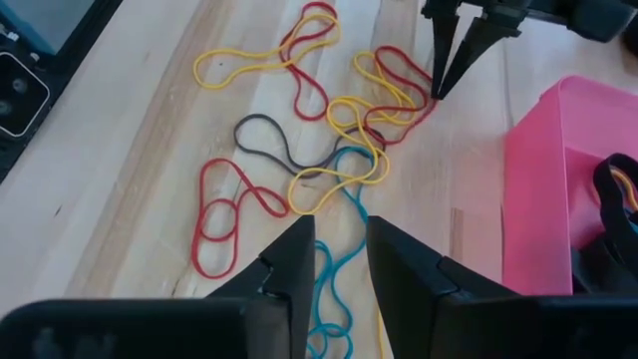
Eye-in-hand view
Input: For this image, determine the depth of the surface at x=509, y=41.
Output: About 0.346 m.
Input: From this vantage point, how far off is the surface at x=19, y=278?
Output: About 0.198 m.
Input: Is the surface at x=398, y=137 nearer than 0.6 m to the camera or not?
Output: Yes.
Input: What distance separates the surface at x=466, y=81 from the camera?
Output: About 0.314 m.
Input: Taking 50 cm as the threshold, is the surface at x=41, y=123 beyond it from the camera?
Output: No.
